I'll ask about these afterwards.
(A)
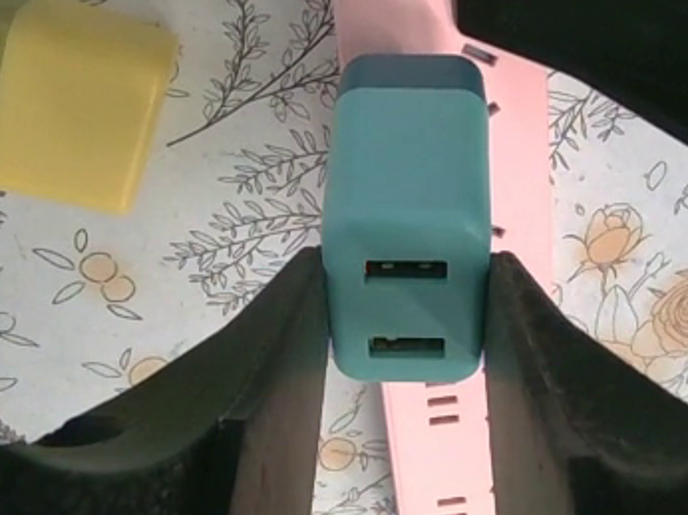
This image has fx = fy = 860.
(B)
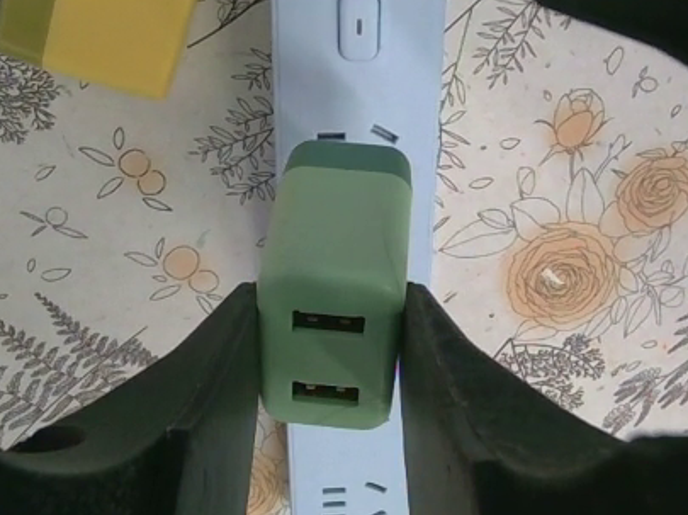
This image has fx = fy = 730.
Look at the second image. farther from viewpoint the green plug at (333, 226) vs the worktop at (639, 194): the worktop
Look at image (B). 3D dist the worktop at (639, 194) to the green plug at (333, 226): 14.7 cm
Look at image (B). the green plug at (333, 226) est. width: 2.4 cm
